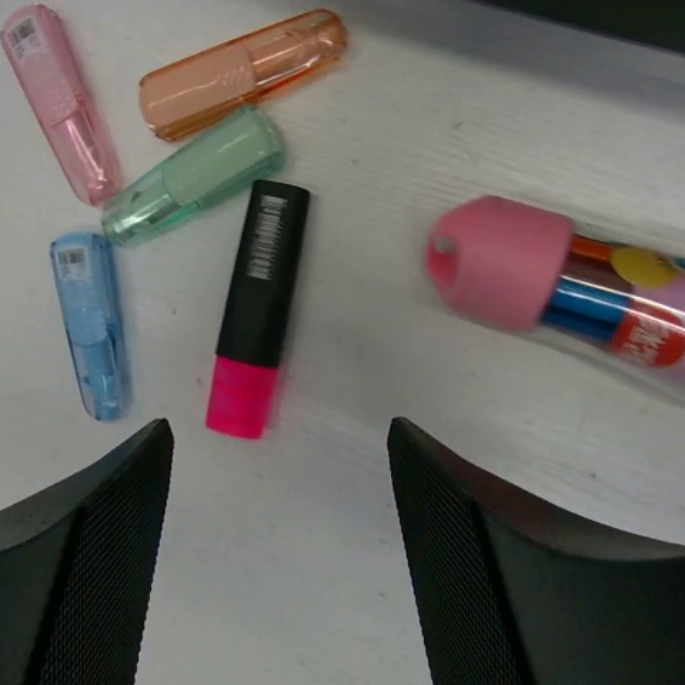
> I'm wondering whether the orange highlighter at column 184, row 96 is less wide than 5 cm. True or false?
true
> Give the depth of the orange highlighter at column 184, row 96 relative to the camera. (in centimeters)
21.9
> Measure longest side of the orange highlighter at column 184, row 96. (in centimeters)
8.5
> In this picture, how far from the camera is the pink highlighter at column 33, row 36 in centimeters?
23.1
